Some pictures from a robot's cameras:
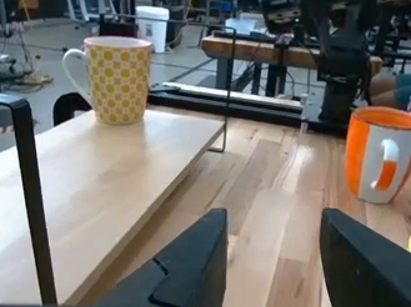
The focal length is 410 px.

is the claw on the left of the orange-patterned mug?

Yes

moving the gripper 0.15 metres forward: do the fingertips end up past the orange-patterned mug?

No

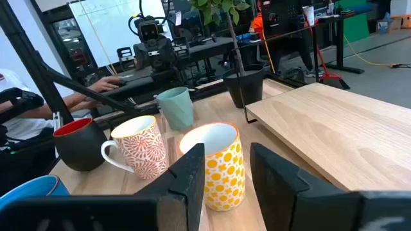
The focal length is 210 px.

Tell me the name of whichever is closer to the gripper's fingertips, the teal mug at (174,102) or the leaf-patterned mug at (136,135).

leaf-patterned mug

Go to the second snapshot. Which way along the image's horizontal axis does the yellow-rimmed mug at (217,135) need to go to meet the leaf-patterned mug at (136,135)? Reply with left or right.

left

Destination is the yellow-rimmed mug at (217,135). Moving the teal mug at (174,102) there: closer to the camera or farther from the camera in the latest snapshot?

closer

